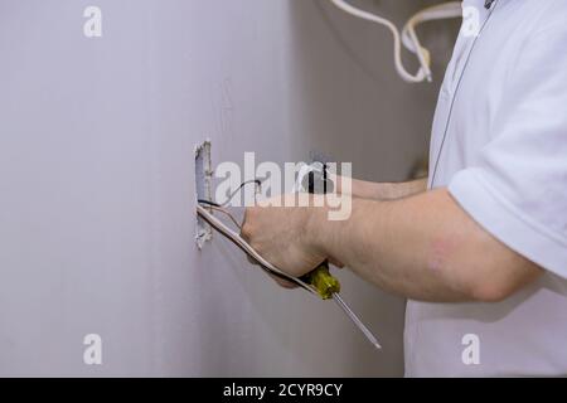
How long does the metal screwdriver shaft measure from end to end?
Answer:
8.5 cm
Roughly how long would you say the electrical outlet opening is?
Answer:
13.1 cm
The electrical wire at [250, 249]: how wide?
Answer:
0.9 cm
